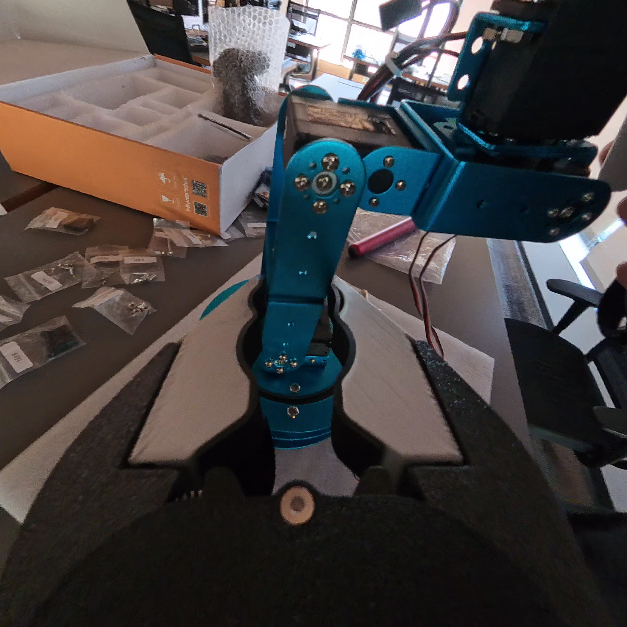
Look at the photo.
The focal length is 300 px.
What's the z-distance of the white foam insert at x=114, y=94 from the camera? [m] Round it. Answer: 0.45 metres
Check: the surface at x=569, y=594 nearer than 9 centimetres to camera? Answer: yes
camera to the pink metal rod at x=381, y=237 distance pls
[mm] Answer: 417 millimetres
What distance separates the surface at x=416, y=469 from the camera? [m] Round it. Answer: 0.06 metres
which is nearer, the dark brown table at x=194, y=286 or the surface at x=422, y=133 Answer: the surface at x=422, y=133
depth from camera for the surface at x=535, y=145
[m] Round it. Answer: 0.10 metres
